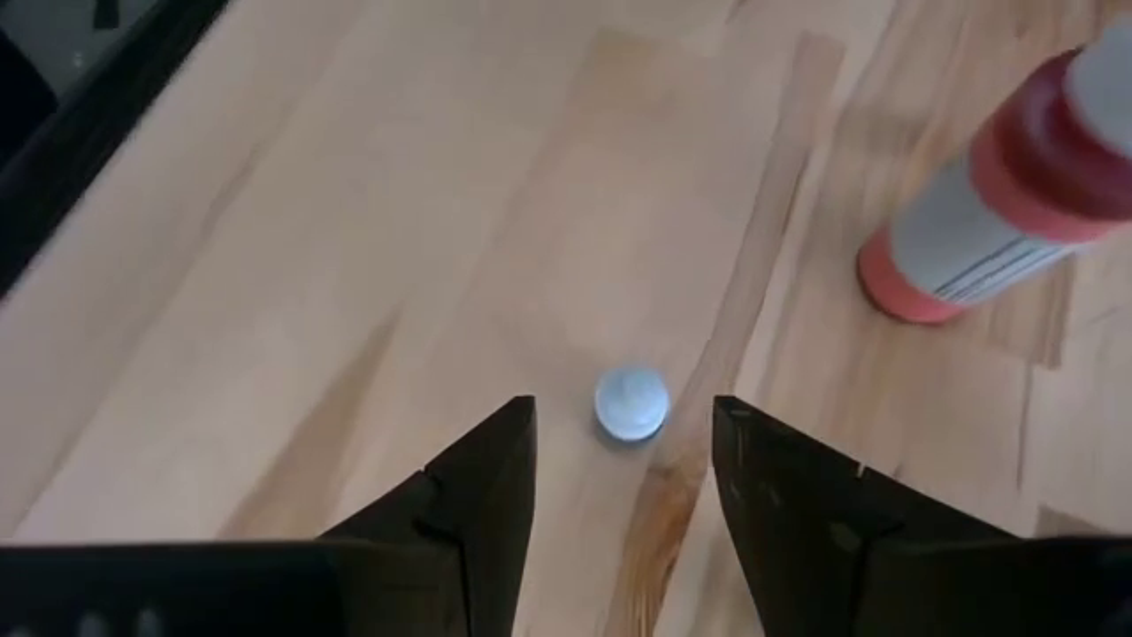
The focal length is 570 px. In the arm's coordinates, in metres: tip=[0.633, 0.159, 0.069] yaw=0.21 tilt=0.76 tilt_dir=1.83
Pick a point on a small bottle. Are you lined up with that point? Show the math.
Small bottle: pixel (1032, 195)
Going straight down, the gripper lands at: (628, 442)
Error right in the picture ≈ 0.080 m
Error up in the picture ≈ 0.041 m
Picture right, in the arm's axes = (cos(yaw), sin(yaw)) = (cos(0.21), sin(0.21)) = (0.978, 0.208)
Picture up, in the arm's axes = (-sin(yaw), cos(yaw)) = (-0.208, 0.978)
Move = error right * picture right + error up * picture up = 0.080 * (0.978, 0.208) + 0.041 * (-0.208, 0.978) = (0.070, 0.057) m
Goal = tip + move = (0.633, 0.159) + (0.070, 0.057) = (0.703, 0.216) m
Distance to move = sqrt(0.070^2 + 0.057^2) = 0.090 m
Lined up (within 0.02 m)? 0.090 >= 0.02, so no
